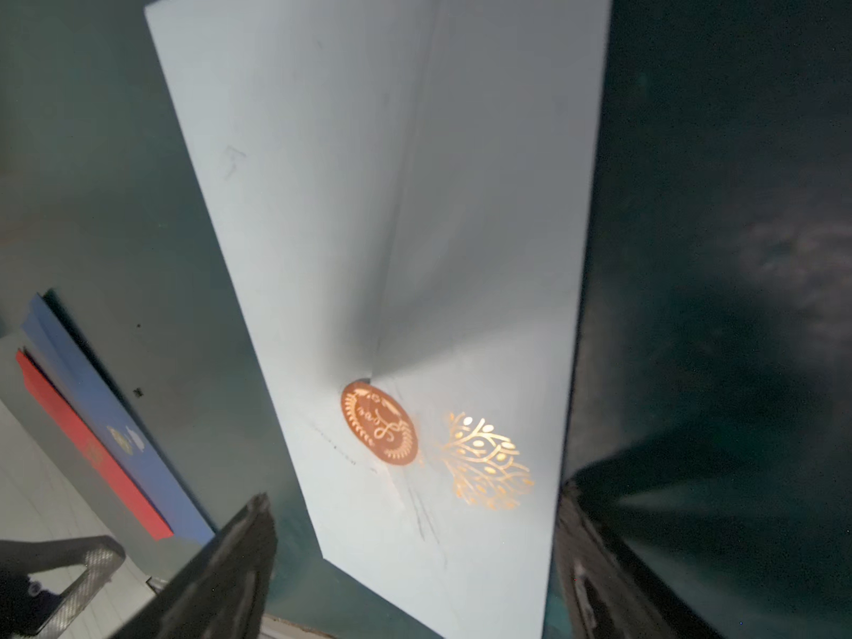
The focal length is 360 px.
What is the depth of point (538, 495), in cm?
9.7
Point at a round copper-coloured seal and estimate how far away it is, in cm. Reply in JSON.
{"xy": [378, 420], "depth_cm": 11.8}
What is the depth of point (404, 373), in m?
0.102
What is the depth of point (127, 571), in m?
0.630
